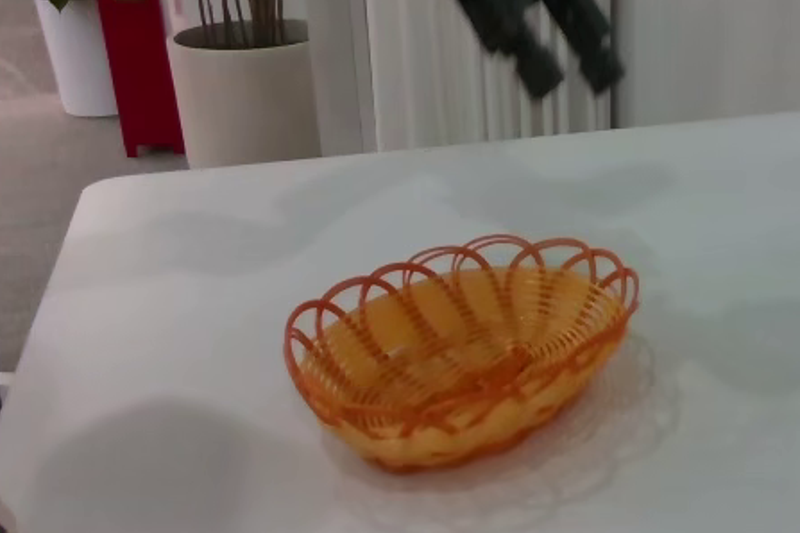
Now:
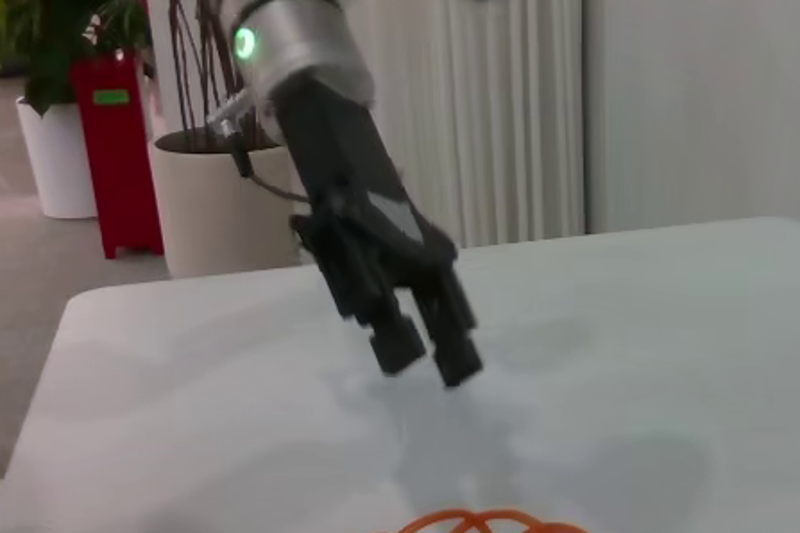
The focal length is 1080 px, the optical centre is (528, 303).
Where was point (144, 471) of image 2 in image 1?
[161, 354]
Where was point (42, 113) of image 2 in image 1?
[60, 8]
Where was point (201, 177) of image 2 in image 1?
[221, 73]
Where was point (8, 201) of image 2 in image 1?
[28, 98]
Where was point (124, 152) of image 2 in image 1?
[143, 48]
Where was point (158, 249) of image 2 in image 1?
[179, 147]
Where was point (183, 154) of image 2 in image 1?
[202, 50]
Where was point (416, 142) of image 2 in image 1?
[438, 37]
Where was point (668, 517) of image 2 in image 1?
[694, 408]
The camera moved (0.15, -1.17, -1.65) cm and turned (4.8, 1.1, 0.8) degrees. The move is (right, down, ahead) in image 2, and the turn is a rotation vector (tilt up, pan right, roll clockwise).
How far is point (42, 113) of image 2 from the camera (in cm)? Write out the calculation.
Same point in image 1: (60, 8)
Lens distortion: small
Corrected for the turn = (60, 8) rotated by (-4.8, -1.1, -0.8) degrees = (41, 108)
Shift in y = 108 − 113 = -5 px, too small to triangulate
Depth ≈ 334.4 cm
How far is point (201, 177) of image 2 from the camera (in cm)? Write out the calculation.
Same point in image 1: (221, 73)
Lens distortion: small
Corrected for the turn = (221, 73) rotated by (-4.8, -1.1, -0.8) degrees = (200, 170)
Shift in y = 170 − 177 = -7 px, too small to triangulate
Depth ≈ 229.6 cm
